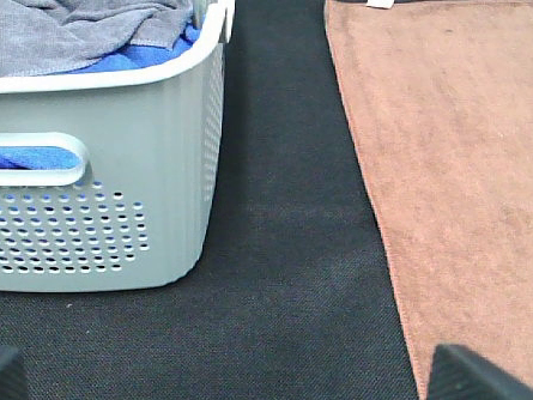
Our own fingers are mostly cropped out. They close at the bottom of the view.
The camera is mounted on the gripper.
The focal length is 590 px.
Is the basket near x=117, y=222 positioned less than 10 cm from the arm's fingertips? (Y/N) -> N
